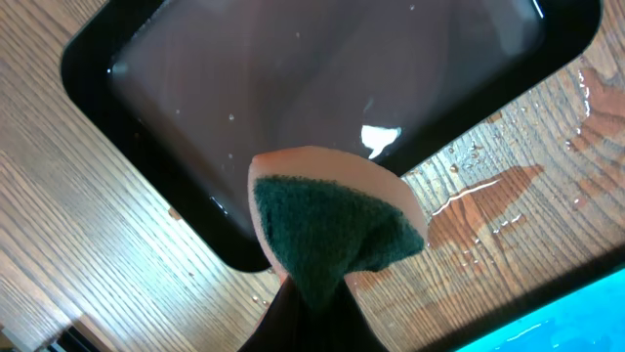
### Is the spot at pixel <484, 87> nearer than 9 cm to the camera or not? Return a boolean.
false

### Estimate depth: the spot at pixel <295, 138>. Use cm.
~23.1 cm

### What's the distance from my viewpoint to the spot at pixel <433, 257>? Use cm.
~25.9 cm

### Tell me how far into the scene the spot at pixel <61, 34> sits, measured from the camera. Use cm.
~22.4 cm

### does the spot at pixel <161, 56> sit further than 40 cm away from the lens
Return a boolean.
false

